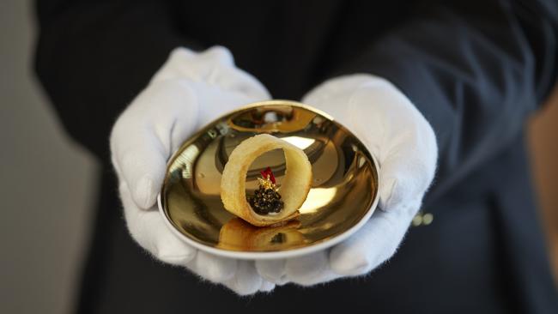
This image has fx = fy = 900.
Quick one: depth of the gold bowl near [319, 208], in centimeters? about 49.6 cm
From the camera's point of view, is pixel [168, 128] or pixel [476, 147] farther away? pixel [476, 147]
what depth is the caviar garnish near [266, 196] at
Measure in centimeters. about 50.8 cm
